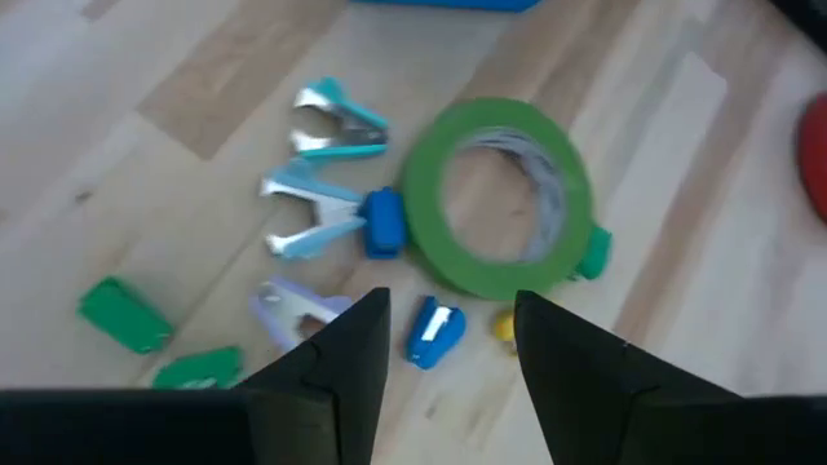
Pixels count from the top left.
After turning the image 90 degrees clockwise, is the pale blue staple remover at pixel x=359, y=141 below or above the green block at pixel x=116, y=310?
below

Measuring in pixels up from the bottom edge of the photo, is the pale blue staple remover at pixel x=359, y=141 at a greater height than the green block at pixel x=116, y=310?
yes

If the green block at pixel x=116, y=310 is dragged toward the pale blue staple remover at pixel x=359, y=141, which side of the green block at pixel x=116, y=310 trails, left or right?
left

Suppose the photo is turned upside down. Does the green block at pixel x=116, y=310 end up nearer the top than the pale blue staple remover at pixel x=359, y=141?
yes

